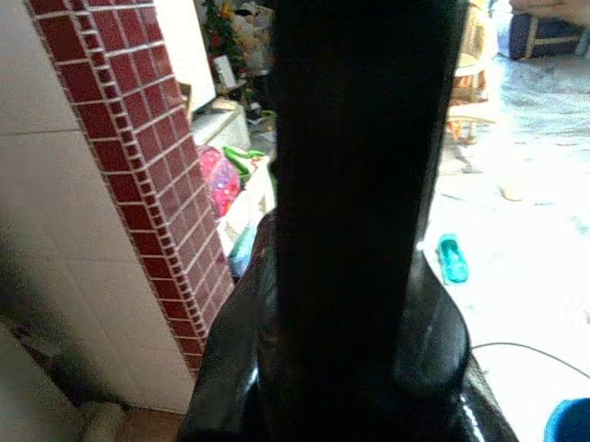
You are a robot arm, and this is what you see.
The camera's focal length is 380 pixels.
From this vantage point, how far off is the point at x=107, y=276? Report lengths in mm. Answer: I'd estimate 712 millimeters.
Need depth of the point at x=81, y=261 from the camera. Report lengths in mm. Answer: Somewhere near 704 millimeters.
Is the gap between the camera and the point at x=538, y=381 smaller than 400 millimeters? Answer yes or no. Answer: No
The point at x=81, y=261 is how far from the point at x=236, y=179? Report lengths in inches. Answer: Roughly 18.3 inches.
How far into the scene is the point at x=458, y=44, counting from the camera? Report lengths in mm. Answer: Estimated at 51 millimeters.
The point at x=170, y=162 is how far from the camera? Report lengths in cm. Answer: 62.4 centimeters or so.
